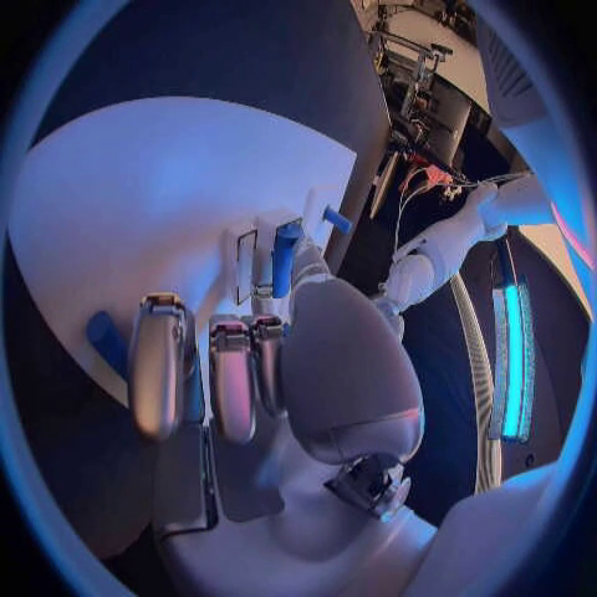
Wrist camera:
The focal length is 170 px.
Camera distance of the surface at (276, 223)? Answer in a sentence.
The estimated depth of the surface at (276, 223) from the camera is 12.9 cm.
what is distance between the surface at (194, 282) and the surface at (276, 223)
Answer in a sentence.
The distance of the surface at (194, 282) from the surface at (276, 223) is about 7.2 cm.
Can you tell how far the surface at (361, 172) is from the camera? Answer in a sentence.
Relative to the camera, the surface at (361, 172) sits at a depth of 34.1 cm.
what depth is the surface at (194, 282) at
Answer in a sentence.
From where the picture was taken, the surface at (194, 282) is about 10.4 cm away.
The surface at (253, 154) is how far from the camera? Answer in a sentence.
From the lens, the surface at (253, 154) is about 9.5 cm away.
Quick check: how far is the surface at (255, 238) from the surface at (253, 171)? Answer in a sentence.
The actual distance between the surface at (255, 238) and the surface at (253, 171) is close to 4.0 cm.
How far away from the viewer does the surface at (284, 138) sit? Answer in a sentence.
The camera is separated from the surface at (284, 138) by 10.9 cm.
